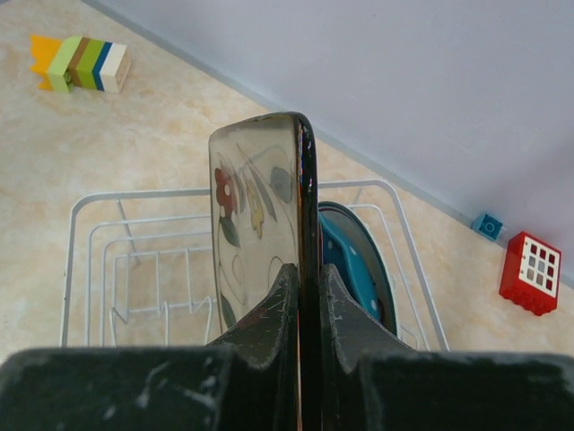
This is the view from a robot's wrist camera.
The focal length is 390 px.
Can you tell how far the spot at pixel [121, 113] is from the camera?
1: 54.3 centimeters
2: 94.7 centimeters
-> 1
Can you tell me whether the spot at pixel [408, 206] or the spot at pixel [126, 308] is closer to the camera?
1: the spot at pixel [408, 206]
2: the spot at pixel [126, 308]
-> 2
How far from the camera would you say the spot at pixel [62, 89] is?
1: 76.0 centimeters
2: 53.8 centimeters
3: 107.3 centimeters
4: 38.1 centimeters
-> 2
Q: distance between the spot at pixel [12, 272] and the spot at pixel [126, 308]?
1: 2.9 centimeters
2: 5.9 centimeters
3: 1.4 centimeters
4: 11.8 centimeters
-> 4
